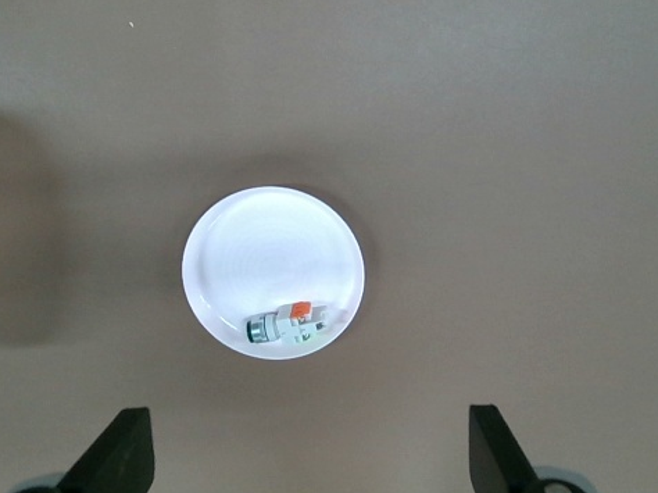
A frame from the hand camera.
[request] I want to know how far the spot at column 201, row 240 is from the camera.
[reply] ~21.5 in
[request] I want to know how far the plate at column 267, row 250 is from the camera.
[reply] ~21.8 in
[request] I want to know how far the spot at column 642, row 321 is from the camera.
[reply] ~22.0 in
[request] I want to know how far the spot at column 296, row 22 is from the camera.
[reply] ~19.4 in
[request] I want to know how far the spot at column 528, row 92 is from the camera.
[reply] ~19.6 in
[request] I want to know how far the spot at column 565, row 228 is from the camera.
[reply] ~21.0 in
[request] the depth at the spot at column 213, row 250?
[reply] ~21.8 in
